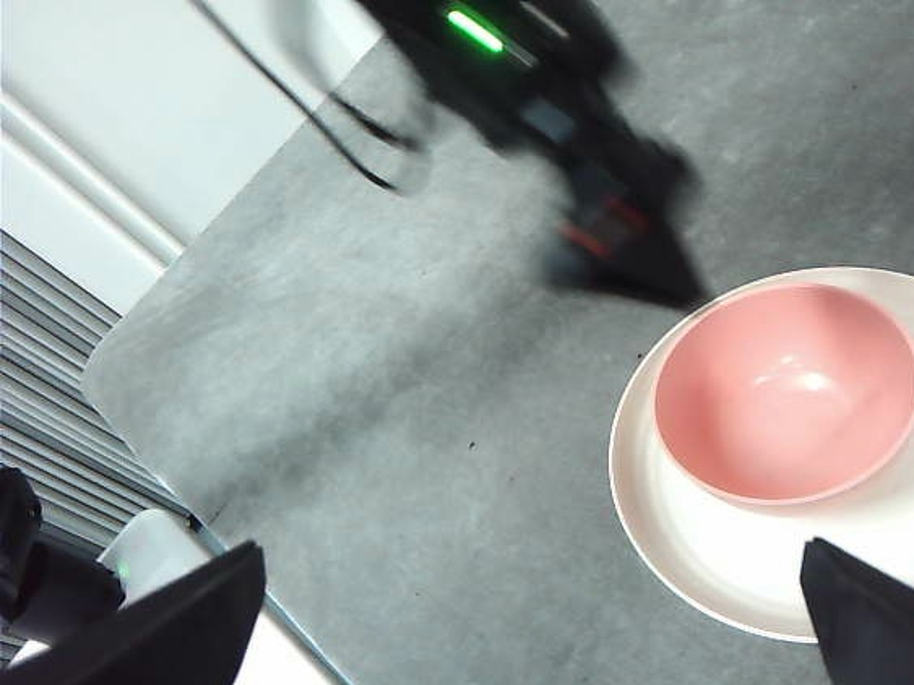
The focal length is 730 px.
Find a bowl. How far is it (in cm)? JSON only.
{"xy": [788, 396], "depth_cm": 39.3}
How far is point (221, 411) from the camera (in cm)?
60.8
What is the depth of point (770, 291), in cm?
36.9
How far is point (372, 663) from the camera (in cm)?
42.1
